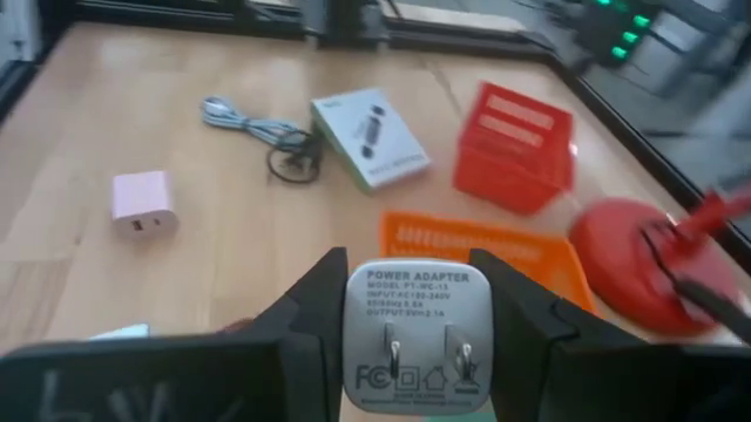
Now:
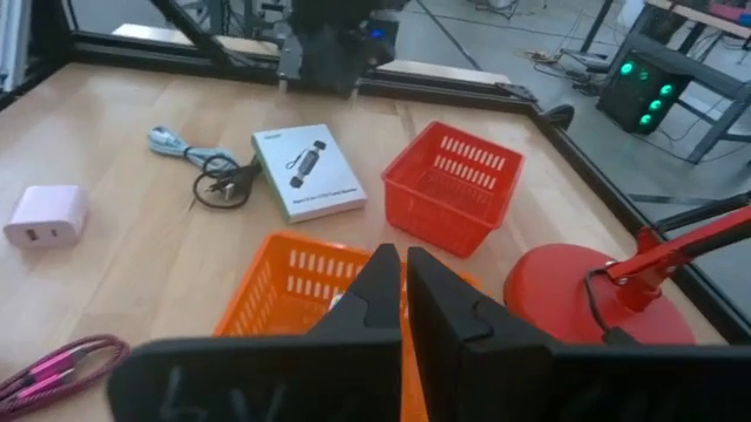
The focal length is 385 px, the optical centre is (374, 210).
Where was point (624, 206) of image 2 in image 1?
[654, 157]
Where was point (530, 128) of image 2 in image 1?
[551, 77]
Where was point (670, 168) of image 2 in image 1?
[645, 103]
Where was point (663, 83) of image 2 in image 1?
[636, 14]
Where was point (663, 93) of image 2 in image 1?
[637, 24]
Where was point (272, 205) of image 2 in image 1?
[347, 176]
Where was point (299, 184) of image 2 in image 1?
[370, 154]
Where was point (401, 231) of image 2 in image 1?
[472, 195]
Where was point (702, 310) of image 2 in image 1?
[729, 249]
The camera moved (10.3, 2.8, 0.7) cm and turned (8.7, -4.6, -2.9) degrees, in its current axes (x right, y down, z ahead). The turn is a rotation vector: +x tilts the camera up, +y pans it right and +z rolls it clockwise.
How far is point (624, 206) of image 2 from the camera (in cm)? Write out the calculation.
Match in image 1: (654, 157)
Lens distortion: small
Without the rotation = (654, 157) rotated by (-8.7, 4.6, 2.9) degrees = (703, 230)
Shift in x = 703 − 624 = 79 px
Pixels from centre = 703 − 374 = 329 px
Depth = (focal length × move right − pixels from centre × move ahead) ÷ shift = (385 × 10.3 − 329 × 0.7) ÷ 79 = (3965.5 − 230.3) ÷ 79 = 3735.2 ÷ 79 = 47.3 cm
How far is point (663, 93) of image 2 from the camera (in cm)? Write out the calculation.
Match in image 1: (637, 24)
Lens distortion: small
Without the rotation = (637, 24) rotated by (-8.7, 4.6, 2.9) degrees = (676, 97)
Shift in x = 676 − 663 = 13 px
Pixels from centre = 676 − 374 = 302 px
Depth = (focal length × move right − pixels from centre × move ahead) ÷ shift = (385 × 10.3 − 302 × 0.7) ÷ 13 = (3965.5 − 211.4) ÷ 13 = 3754.1 ÷ 13 = 288.8 cm
